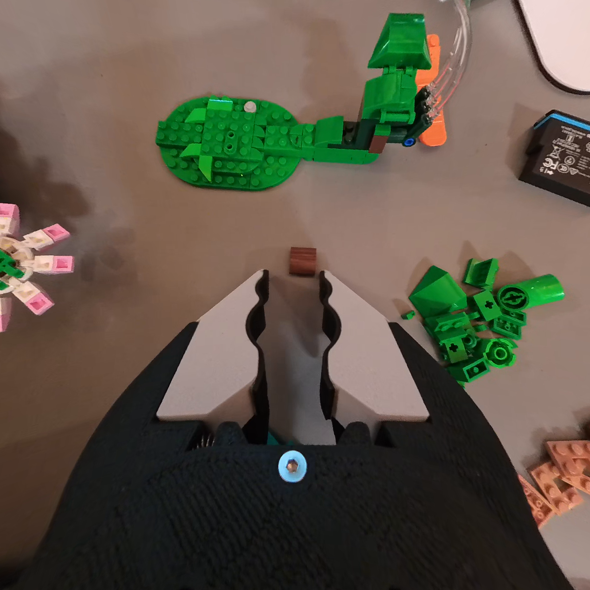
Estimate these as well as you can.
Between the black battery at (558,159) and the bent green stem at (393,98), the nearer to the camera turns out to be the bent green stem.
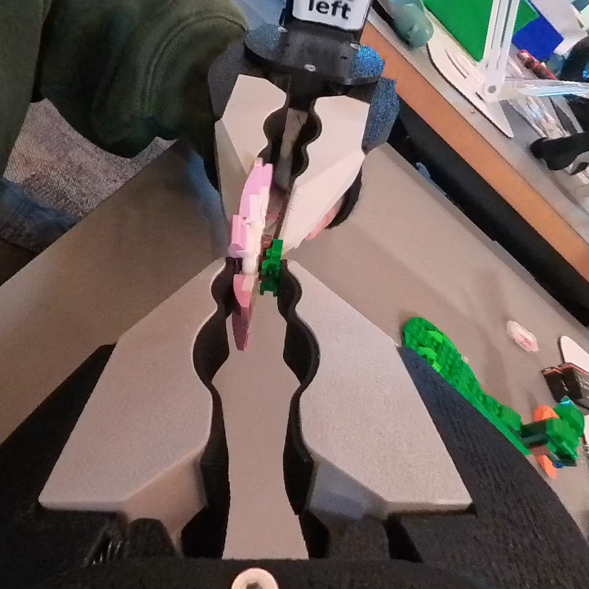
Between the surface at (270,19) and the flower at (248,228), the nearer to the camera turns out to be the flower at (248,228).
